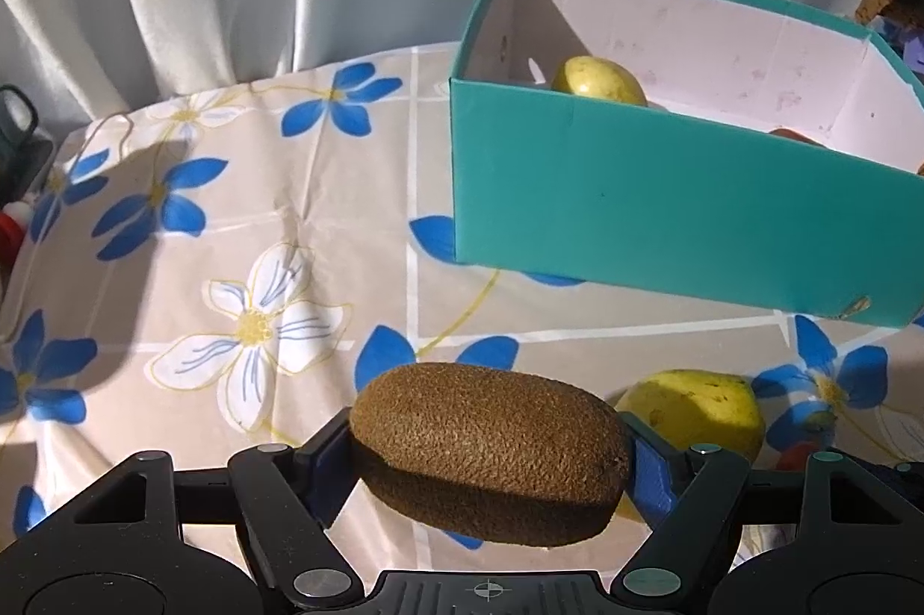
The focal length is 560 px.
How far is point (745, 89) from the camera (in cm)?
39.0
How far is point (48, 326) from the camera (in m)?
0.26
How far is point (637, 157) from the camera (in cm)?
22.5
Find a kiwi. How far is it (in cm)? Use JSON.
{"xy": [491, 451], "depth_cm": 11.3}
